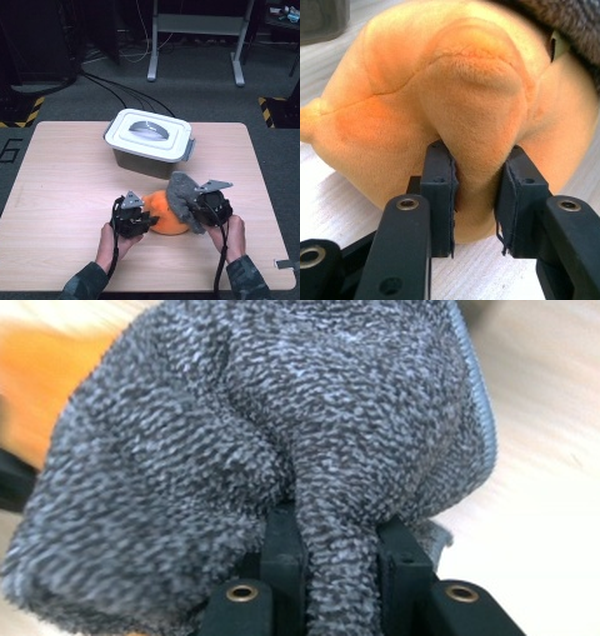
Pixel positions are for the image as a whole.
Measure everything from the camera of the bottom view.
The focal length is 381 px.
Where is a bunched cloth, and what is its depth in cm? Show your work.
Position in the image: (258, 431)
Endpoints: (59, 417), (416, 521)
Size in pixels = √((416 − 59)² + (521 − 417)²) = 372 px
Actual size ≈ 9.5 cm
Depth = focal length × actual size ÷ size in pixels = 381 × 9.5 ÷ 372 = 9.7 cm
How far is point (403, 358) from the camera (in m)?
0.093
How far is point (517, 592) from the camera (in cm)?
18.7
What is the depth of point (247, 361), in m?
0.091
